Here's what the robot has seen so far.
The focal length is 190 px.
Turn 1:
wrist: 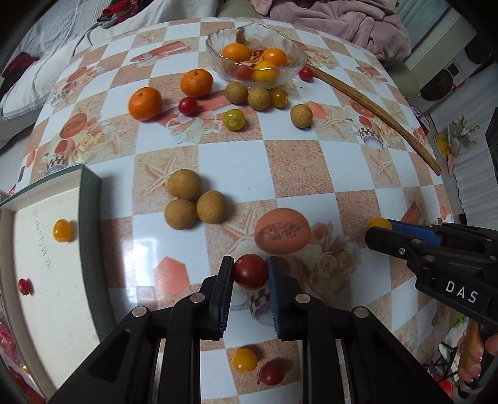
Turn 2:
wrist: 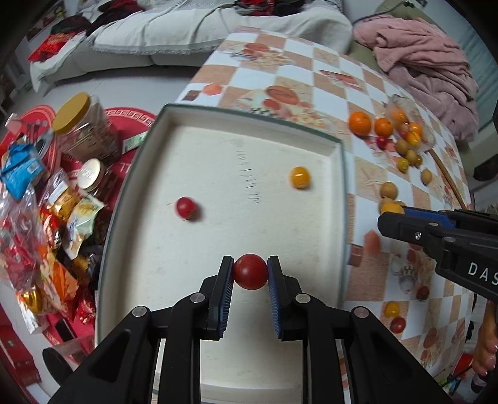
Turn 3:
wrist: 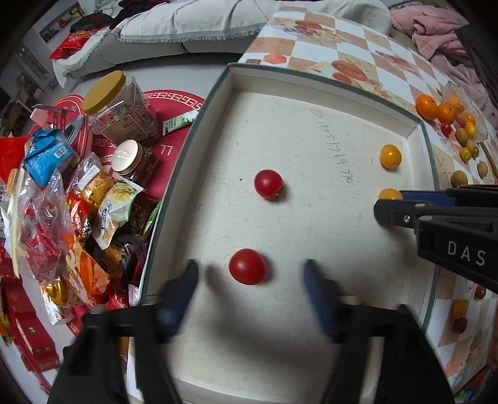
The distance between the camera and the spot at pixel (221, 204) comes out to 143 millimeters.
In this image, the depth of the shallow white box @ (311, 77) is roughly 140 millimeters.
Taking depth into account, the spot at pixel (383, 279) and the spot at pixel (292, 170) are 118 millimeters apart.
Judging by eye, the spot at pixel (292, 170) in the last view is 147 millimeters from the camera.
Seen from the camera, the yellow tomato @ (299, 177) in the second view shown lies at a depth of 190 millimeters.
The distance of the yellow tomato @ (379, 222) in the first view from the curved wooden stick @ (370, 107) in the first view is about 222 millimeters.
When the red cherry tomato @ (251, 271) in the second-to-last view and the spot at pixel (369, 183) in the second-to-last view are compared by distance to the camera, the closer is the red cherry tomato @ (251, 271) in the second-to-last view.
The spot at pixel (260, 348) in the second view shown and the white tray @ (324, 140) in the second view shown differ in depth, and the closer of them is the spot at pixel (260, 348) in the second view shown.
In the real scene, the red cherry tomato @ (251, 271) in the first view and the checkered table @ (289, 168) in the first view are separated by 118 millimeters, point to point.
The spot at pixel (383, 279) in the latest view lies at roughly 123 millimeters from the camera.
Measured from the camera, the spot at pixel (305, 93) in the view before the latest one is 261 millimeters away.
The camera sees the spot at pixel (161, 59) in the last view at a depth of 1015 millimeters.
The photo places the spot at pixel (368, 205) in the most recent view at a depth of 137 millimeters.
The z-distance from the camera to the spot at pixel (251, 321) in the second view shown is 160 millimeters.
